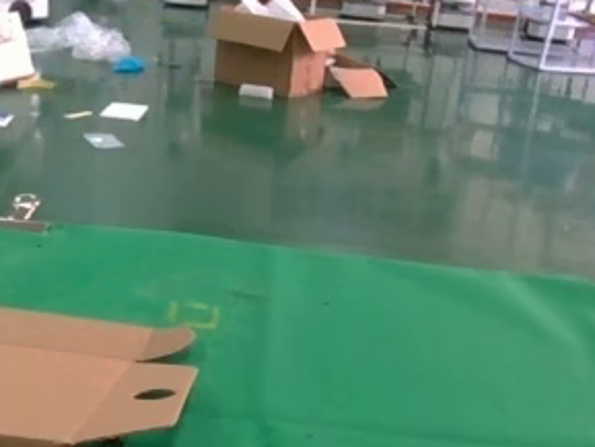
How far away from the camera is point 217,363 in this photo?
1.827 feet

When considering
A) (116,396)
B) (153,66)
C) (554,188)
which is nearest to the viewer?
(116,396)

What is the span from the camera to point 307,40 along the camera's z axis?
4.128m

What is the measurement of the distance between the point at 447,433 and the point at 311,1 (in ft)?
20.178

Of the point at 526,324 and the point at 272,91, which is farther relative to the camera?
the point at 272,91

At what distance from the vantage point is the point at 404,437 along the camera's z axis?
50.5 centimetres

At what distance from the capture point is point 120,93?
399.0 cm

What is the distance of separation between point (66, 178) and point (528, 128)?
2548 millimetres

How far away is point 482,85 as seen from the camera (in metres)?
5.144

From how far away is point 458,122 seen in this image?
14.120 feet

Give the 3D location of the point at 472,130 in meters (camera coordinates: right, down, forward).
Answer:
(0.885, -0.469, 4.218)

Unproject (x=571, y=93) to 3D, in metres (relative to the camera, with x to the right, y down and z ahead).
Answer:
(1.714, -0.812, 5.243)

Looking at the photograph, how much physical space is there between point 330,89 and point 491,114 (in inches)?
35.16

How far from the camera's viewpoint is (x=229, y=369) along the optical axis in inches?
21.68

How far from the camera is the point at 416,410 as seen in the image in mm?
534

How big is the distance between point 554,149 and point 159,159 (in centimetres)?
201.6

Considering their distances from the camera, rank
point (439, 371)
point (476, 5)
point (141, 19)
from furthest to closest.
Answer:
point (476, 5), point (141, 19), point (439, 371)

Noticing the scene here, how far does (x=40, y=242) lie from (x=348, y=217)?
2305 mm

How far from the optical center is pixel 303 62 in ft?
13.824

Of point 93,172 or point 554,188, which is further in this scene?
point 554,188

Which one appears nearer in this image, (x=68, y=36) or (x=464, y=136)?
(x=464, y=136)

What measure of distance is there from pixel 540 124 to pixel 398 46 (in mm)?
1678

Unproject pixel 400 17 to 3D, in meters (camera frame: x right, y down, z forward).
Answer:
(0.801, -1.620, 6.518)
